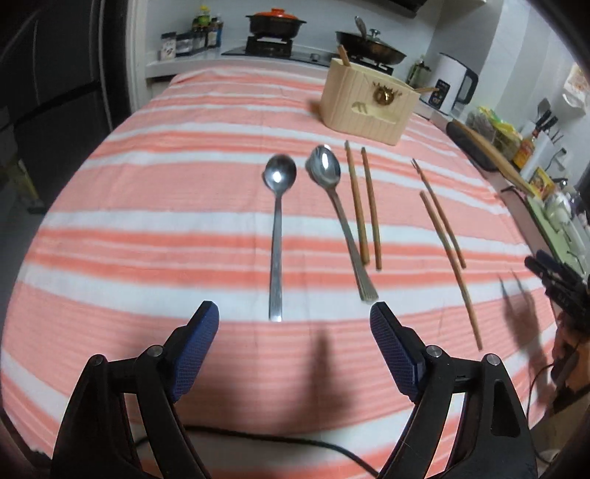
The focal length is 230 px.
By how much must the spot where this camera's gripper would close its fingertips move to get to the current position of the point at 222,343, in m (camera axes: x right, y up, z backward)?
(-0.047, -0.033, -0.007)

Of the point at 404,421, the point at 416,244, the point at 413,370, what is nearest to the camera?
the point at 413,370

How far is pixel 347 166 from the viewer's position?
295mm

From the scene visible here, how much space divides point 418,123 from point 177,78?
73.4cm

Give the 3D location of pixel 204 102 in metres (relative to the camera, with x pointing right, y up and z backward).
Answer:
(-0.174, 0.278, -0.364)

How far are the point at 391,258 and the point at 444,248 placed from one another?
93 mm

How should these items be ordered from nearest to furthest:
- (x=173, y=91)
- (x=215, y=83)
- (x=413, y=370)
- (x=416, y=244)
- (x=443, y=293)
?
1. (x=413, y=370)
2. (x=443, y=293)
3. (x=416, y=244)
4. (x=173, y=91)
5. (x=215, y=83)

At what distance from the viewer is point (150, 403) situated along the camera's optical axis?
0.145 feet

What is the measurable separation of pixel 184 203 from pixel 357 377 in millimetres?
214

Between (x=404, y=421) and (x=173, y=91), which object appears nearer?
(x=404, y=421)

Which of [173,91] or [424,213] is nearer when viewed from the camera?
[424,213]

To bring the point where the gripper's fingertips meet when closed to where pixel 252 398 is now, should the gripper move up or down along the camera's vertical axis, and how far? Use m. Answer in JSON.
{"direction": "down", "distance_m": 0.064}

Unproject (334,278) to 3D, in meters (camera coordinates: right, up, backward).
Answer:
(0.035, -0.029, -0.185)

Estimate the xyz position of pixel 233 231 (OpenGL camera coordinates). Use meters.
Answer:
(-0.051, 0.010, -0.195)

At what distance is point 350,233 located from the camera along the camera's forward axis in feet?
0.717

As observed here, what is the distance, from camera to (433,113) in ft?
2.010

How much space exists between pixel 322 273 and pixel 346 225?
0.064 metres

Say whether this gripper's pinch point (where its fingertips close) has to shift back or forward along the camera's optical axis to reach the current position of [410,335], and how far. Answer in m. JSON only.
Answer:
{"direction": "back", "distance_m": 0.049}

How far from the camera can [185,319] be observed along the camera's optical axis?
0.465ft

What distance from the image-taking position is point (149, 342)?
0.125 metres

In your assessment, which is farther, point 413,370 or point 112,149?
point 112,149

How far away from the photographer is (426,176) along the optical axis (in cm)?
33.8

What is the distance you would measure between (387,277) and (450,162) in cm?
42.3

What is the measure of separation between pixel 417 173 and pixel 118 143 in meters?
0.497

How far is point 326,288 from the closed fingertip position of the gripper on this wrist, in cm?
5.5

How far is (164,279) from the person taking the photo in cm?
15.6

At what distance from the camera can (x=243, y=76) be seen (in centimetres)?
49.9
